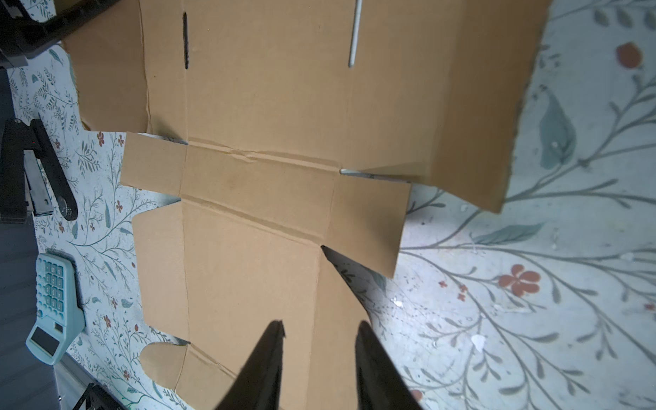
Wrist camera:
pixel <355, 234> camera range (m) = 0.15
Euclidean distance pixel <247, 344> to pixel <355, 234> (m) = 0.15
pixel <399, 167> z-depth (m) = 0.14
